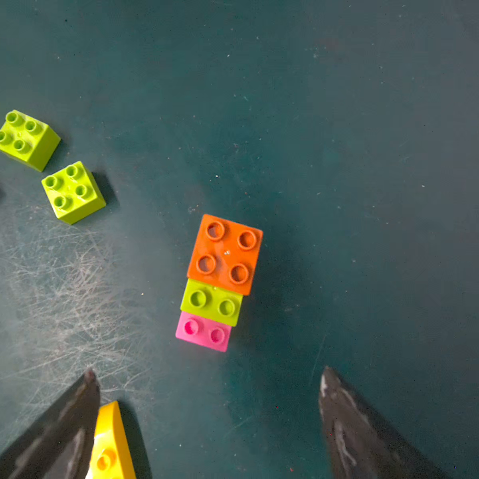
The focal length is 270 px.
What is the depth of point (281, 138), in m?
0.241
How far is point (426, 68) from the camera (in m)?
0.262
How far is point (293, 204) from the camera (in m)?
0.228
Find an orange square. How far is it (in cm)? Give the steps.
Pixel: (226, 253)
Edge pixels: (217, 286), (235, 223)
Apparent size = sqrt((235 - 217)^2 + (286 - 223)^2) = 66 px
Actual size ≈ 3.2 cm
Distance from the camera = focal length * actual size / apparent size = 270 * 3.2 / 66 = 13.1 cm
